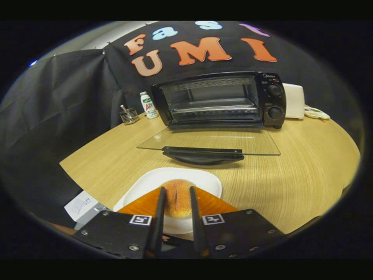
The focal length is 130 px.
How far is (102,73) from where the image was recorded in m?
0.866

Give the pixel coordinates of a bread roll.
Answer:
[179,198]

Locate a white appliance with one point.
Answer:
(293, 101)

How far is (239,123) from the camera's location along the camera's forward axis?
331 millimetres

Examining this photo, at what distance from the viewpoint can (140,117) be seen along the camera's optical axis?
2.822 feet

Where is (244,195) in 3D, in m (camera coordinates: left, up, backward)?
(-0.087, -0.093, -0.157)

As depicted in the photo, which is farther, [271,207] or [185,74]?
[185,74]

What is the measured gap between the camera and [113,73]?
0.966 meters

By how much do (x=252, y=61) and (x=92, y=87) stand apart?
1.273m

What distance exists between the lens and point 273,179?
16.5 cm

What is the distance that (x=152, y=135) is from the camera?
1.545 feet

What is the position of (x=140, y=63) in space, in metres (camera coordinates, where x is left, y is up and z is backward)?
(0.370, 0.756, -0.839)

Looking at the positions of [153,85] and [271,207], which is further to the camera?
[153,85]

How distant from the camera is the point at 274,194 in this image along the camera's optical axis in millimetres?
140

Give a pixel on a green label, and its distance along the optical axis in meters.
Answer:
(149,105), 0.670 meters

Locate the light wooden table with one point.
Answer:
(306,171)

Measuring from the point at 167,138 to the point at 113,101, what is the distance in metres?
1.008

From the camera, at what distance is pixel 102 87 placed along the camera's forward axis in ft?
2.976

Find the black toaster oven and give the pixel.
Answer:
(221, 99)

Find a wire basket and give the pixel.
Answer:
(129, 115)

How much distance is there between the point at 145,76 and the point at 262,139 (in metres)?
1.046

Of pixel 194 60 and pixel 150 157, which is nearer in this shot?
pixel 150 157

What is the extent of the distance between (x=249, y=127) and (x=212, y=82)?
0.178m
